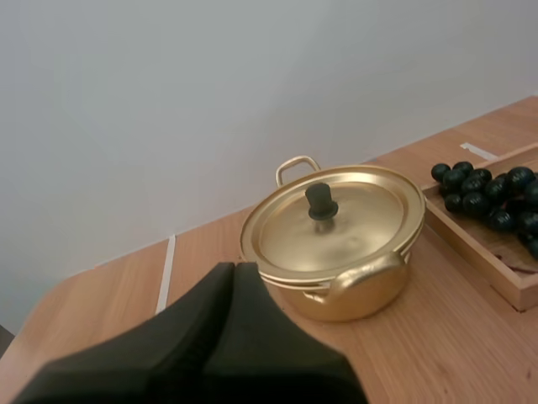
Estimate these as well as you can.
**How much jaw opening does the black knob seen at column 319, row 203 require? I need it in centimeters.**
Around 2.1 cm

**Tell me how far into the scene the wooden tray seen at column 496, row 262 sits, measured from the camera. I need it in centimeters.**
Around 25.7 cm

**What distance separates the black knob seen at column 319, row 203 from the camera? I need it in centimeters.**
Around 28.9 cm

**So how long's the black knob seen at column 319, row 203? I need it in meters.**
Around 0.034 m

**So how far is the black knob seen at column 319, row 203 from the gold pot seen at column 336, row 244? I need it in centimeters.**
Around 4.2 cm

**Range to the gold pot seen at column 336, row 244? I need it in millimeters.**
Around 265 mm

